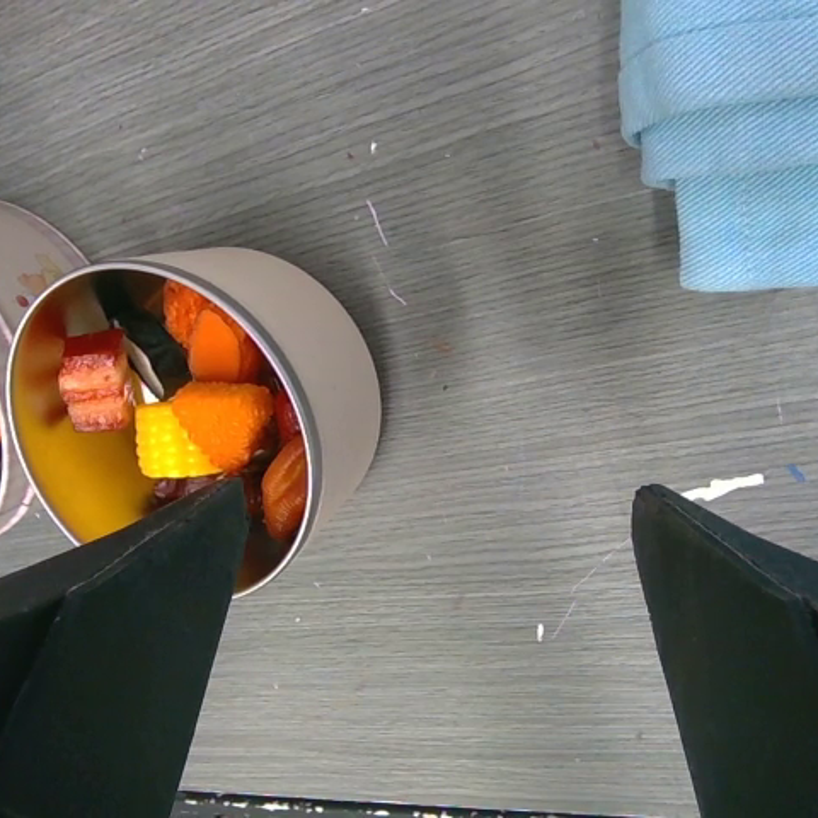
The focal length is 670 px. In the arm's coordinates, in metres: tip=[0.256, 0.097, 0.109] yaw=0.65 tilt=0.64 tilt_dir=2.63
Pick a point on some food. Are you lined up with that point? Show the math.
Food: at (92, 379)
Spot straight below the gripper: (520, 389)
Error right in the picture ≈ -0.138 m
Error up in the picture ≈ 0.007 m
Picture right, in the arm's axes = (cos(yaw), sin(yaw)) = (cos(0.65), sin(0.65)) = (0.796, 0.605)
Picture up, in the arm's axes = (-sin(yaw), cos(yaw)) = (-0.605, 0.796)
Move = error right * picture right + error up * picture up = -0.138 * (0.796, 0.605) + 0.007 * (-0.605, 0.796) = (-0.114, -0.078) m
New position = tip + move = (0.256, 0.097) + (-0.114, -0.078) = (0.142, 0.019) m
Distance to move = sqrt((-0.114)^2 + (-0.078)^2) = 0.138 m
Lined up (within 0.02 m)? 0.138 >= 0.02, so no
